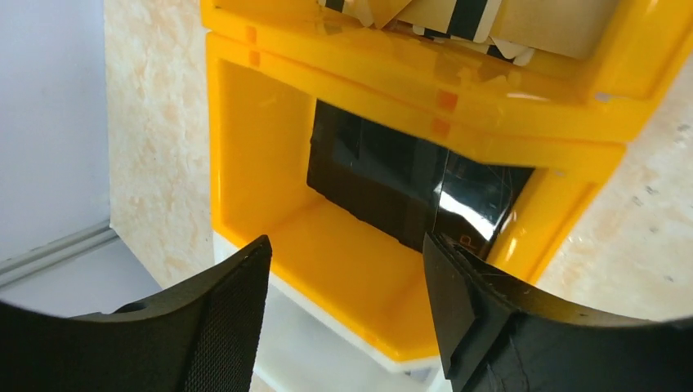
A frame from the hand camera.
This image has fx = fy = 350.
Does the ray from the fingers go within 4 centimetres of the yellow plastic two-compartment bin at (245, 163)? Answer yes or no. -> No.
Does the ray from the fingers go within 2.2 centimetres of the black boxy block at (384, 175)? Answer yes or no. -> No.
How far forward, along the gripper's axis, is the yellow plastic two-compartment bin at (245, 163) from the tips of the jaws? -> 6.8 centimetres along the approach axis.
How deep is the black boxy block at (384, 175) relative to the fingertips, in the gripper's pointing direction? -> 7.0 centimetres forward.
